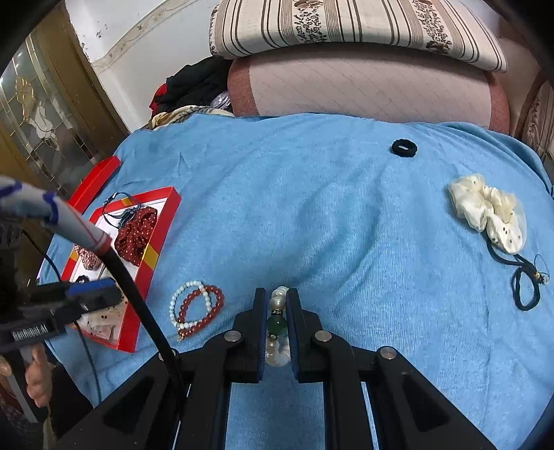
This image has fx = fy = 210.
**Compute the depth of the surface at <443, 311> in camera coordinates. Give it in mm. Tell me briefly.**
Roughly 145 millimetres.

**Who's closer to the camera, the surface at <383, 136> or the surface at <319, 414>? Tell me briefly.**
The surface at <319, 414>, by the look of it.

**Estimate the real-world distance between the surface at <450, 213> and the surface at <319, 414>. Give it in mm. Tell me briefly.**
265 millimetres or so.

**Report the point-to-point distance between the surface at <302, 254> and the surface at <285, 275>. Give it in mm. Tell me briefly.**
approx 29 millimetres

**The surface at <280, 206> or the surface at <302, 254>, farther from camera? Answer in a sentence.**
I'd go with the surface at <280, 206>.

**What depth would a depth sensor at the camera report for the surface at <285, 275>, in mm? Answer in a sentence.**
The surface at <285, 275> sits about 209 millimetres away.

**How far from the camera would you say the surface at <450, 213> is, in mm? Tell me briefly.**
Roughly 198 millimetres from the viewpoint.

